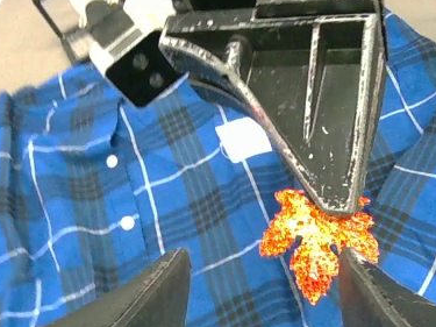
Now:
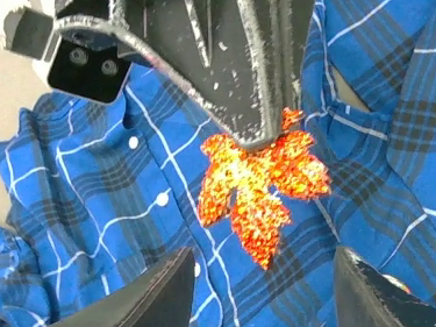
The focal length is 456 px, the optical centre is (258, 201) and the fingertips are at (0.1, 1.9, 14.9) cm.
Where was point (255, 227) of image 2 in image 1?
[314, 271]
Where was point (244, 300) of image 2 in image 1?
out of view
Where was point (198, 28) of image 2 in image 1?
[310, 109]
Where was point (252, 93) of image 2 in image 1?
[345, 175]
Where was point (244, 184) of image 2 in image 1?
[311, 236]
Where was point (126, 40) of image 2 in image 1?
[238, 86]
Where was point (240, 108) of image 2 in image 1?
[330, 181]
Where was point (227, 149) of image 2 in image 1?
[301, 205]
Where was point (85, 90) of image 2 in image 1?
[131, 91]
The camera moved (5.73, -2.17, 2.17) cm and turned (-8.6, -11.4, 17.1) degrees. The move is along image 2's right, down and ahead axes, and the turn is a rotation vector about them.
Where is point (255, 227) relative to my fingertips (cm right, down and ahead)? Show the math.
Same point in image 1: (314, 271)
Lens distortion: small
Corrected for the turn = (314, 271) rotated by (8.6, 11.4, -17.1) degrees = (416, 170)
Shift in x = 416 - 255 = 161 px
Pixels from centre = 416 - 258 = 158 px
Depth = (focal length × move right - pixels from centre × move ahead) / shift = (456 × 5.73 - 158 × 2.17) / 161 = (2612.88 - 342.86) / 161 = 2270.02 / 161 = 14.1 cm
Right of the camera = (x - centre x) × depth / focal length = (255 - 258) × 14.1 / 456 = -0.1 cm
Down from the camera = (y - centre y) × depth / focal length = (227 - 201) × 14.1 / 456 = 0.8 cm
Offset = (right, down, depth) - fingertips = (-0.1, 0.8, 14.1) - (0.1, 1.9, 14.9) = (-0.2, -1.1, -0.8) cm
Between the fingers? maybe
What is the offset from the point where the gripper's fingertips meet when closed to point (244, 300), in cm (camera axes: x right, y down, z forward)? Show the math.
Same point in image 1: out of view, so can't triangulate
Estimated depth ≈ 34.8 cm
Right of the camera = (x - centre x) × depth / focal length = (244 - 258) × 34.8 / 456 = -1.1 cm
Down from the camera = (y - centre y) × depth / focal length = (300 - 201) × 34.8 / 456 = 7.6 cm
Offset = (right, down, depth) - fingertips = (-1.1, 7.6, 34.8) - (0.1, 1.9, 14.9) = (-1.2, 5.7, 19.9) cm
Between the fingers? no
